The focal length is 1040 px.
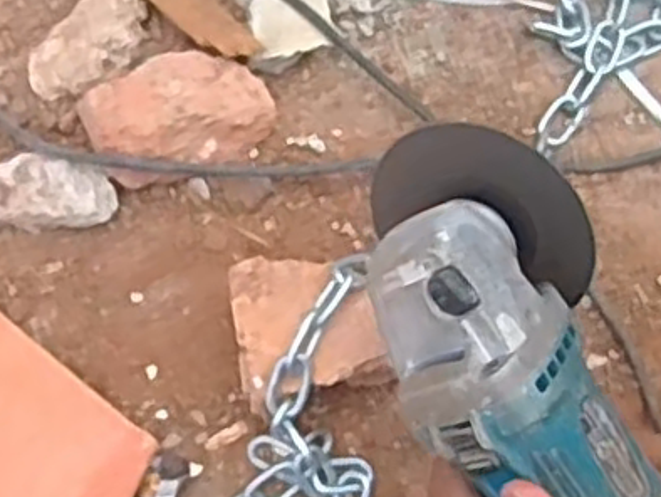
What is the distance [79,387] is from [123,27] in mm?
225

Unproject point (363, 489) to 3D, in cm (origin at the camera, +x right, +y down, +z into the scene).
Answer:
(1.9, 14.4, 61.3)

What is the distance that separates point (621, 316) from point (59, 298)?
1.147 ft

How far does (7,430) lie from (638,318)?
15.26 inches

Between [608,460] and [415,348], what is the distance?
3.39 inches

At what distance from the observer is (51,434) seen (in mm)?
610

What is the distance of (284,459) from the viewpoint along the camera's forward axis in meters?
0.61

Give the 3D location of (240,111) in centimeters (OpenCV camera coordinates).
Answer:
(-5.5, -8.3, 64.4)

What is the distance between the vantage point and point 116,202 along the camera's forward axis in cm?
63.9

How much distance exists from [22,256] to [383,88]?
0.25 metres

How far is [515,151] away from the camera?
0.41 meters

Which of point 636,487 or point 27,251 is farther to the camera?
point 27,251

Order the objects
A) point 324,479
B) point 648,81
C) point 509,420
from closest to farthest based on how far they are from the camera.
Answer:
point 509,420 → point 324,479 → point 648,81

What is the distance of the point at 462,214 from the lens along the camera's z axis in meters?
0.39

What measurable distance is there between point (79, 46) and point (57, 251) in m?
0.13

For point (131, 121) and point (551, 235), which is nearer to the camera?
point (551, 235)

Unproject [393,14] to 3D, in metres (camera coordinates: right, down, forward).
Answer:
(0.042, -0.154, 0.692)

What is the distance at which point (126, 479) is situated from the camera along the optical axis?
588 millimetres

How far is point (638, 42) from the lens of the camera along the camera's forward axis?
682 millimetres

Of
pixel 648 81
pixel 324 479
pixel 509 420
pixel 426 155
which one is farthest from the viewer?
pixel 648 81

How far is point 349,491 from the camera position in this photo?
0.61 metres

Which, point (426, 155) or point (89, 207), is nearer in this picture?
point (426, 155)

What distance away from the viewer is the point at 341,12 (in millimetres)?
691
